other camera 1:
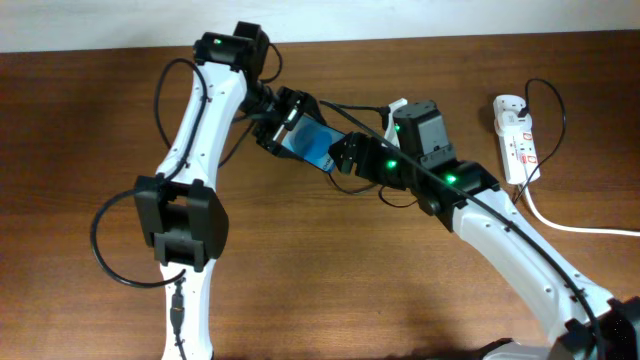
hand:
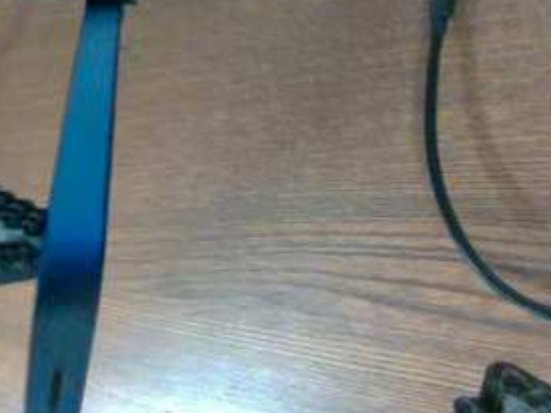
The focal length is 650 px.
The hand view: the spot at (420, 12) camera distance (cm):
27.4
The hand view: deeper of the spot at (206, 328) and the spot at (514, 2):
spot at (206, 328)
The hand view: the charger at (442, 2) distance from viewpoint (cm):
26.2
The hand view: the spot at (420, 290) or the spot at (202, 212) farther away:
spot at (202, 212)
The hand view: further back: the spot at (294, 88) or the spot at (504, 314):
spot at (294, 88)
